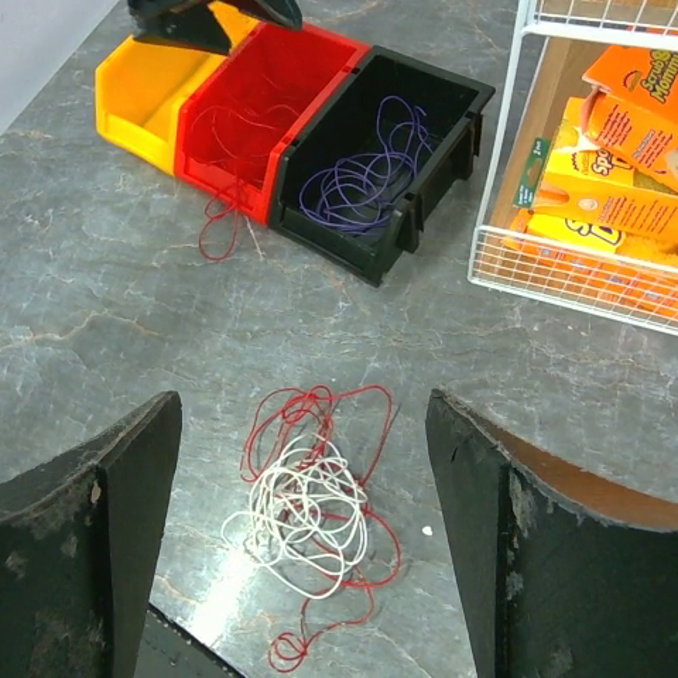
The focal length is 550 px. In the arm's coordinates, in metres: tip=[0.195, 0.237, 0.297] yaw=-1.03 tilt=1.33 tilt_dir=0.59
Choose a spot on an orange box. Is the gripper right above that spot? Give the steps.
Orange box: at (677, 113)
Spot straight below the gripper: (389, 527)
Gap right in the image ≈ 0.197 m
Gap up in the image ≈ 0.206 m
Image right, in the arm's axes = (cos(yaw), sin(yaw)) = (cos(-1.03), sin(-1.03)) = (0.515, -0.857)
Image up, in the arm's axes = (-sin(yaw), cos(yaw)) = (0.857, 0.515)
Move = gap right × image right + gap up × image up = 0.197 × (0.515, -0.857) + 0.206 × (0.857, 0.515) = (0.278, -0.063) m
New position = tip + move = (0.195, 0.237) + (0.278, -0.063) = (0.473, 0.174) m
Length of the move = √(0.278² + (-0.063)²) = 0.285 m
Lined up (within 0.02 m)? 0.285 ≥ 0.02, so no
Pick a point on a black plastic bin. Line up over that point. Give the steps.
Black plastic bin: at (451, 99)
Spot straight below the gripper: (389, 527)
Gap right in the image ≈ 0.084 m
Gap up in the image ≈ 0.337 m
Image right, in the arm's axes = (cos(yaw), sin(yaw)) = (cos(-1.03), sin(-1.03)) = (0.515, -0.857)
Image up, in the arm's axes = (-sin(yaw), cos(yaw)) = (0.857, 0.515)
Move = gap right × image right + gap up × image up = 0.084 × (0.515, -0.857) + 0.337 × (0.857, 0.515) = (0.332, 0.102) m
New position = tip + move = (0.195, 0.237) + (0.332, 0.102) = (0.527, 0.339) m
Length of the move = √(0.332² + 0.102²) = 0.347 m
Lined up already (within 0.02 m)? 0.347 ≥ 0.02, so no
